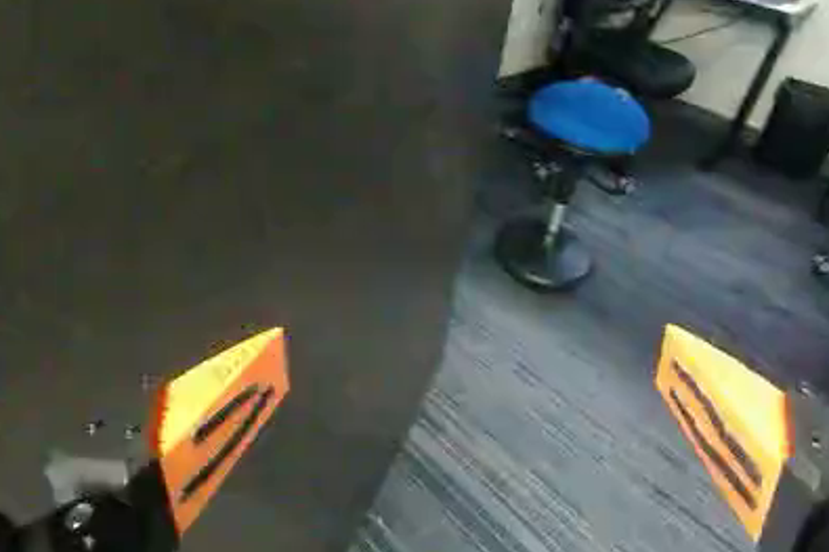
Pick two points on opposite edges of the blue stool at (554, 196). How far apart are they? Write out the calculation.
Physical size ≈ 60.7 cm
Opposite edges: (519, 280), (603, 85)
Size in the image = √((603 - 519)² + (280 - 85)²) = 212 px
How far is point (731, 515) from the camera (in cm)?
105.6
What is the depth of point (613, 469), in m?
1.108
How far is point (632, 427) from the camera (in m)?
1.203
